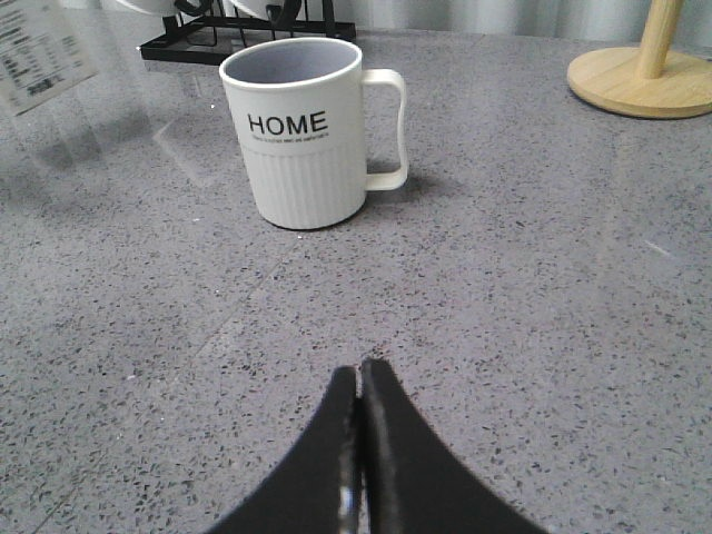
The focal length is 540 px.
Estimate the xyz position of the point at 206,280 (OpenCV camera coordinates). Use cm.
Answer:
(-8.8, 1.5, 31.2)

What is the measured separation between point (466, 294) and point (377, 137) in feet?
0.64

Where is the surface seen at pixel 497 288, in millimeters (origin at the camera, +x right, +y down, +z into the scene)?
(72, 17, 287)

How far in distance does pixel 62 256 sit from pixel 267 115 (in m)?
0.17

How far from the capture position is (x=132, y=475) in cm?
21.7

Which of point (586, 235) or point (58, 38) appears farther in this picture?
point (58, 38)

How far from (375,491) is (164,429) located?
174 millimetres

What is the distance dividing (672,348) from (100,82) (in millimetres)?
619

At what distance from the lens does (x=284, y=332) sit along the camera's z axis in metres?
0.27

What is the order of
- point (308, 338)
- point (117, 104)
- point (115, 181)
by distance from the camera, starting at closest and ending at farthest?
1. point (308, 338)
2. point (115, 181)
3. point (117, 104)

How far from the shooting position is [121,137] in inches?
19.31

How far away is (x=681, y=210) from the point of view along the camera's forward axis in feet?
1.07

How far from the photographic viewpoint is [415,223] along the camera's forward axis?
13.40 inches

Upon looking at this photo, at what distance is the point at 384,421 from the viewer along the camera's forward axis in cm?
8.8

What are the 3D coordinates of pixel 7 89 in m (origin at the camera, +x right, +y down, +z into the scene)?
(-0.264, -0.124, 0.410)

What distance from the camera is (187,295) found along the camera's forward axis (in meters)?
0.30

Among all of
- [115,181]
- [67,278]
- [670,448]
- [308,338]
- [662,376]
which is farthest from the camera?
[115,181]

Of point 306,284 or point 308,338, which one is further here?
point 306,284

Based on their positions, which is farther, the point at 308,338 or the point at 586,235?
the point at 586,235

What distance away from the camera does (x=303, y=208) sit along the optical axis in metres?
0.33

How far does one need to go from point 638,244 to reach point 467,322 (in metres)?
0.12

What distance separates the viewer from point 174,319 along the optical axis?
288 millimetres

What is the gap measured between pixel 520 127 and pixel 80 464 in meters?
0.37
